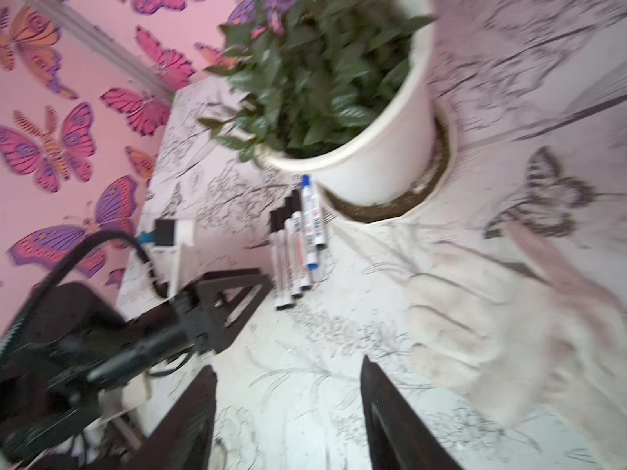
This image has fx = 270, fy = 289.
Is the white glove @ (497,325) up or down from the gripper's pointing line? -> Down.
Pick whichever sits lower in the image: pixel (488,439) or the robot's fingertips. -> Pixel (488,439).
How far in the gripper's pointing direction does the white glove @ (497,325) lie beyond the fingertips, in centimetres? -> ~9.8 centimeters.
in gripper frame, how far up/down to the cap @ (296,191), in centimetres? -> Down by 4.2 centimeters.
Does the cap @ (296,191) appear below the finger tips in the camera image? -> No.
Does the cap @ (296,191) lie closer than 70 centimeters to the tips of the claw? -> Yes.
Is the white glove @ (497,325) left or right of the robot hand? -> Right.
